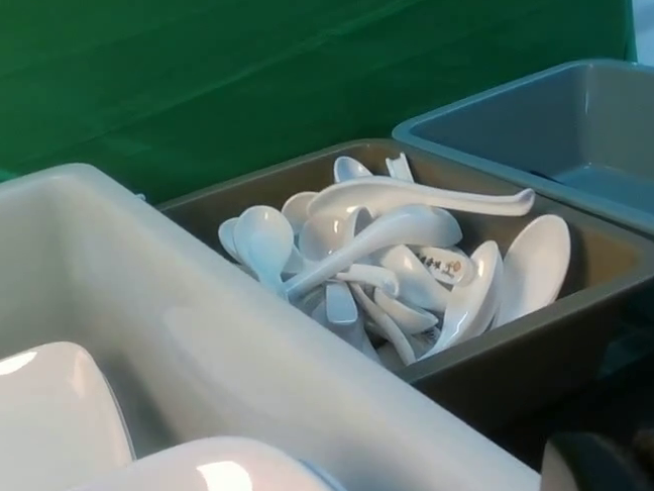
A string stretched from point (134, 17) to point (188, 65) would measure 5.3 cm.
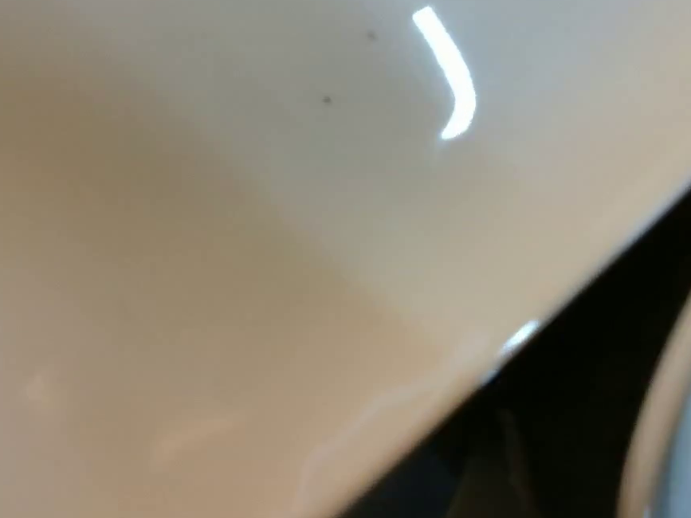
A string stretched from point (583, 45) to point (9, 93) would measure 8.5 cm.
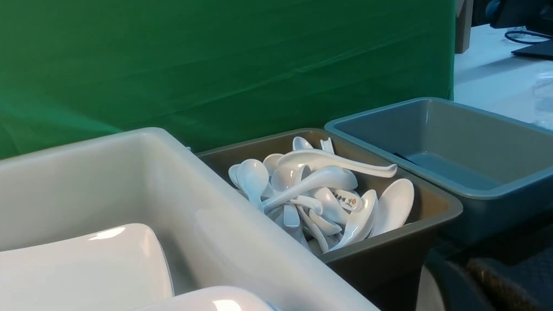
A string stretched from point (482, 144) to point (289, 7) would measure 35.8 cm.
